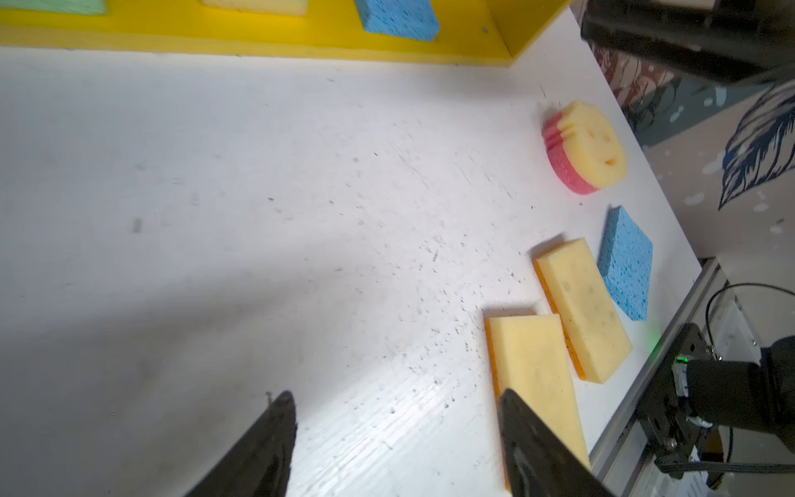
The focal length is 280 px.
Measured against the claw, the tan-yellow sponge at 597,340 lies right.
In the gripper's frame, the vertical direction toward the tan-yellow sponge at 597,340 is down.
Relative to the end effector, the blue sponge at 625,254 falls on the right.
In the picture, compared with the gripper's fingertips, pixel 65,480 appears lower.
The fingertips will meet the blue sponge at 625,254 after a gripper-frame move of 0.281 m right, 0.078 m down and 0.236 m forward.
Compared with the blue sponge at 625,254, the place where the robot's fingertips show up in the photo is lower.
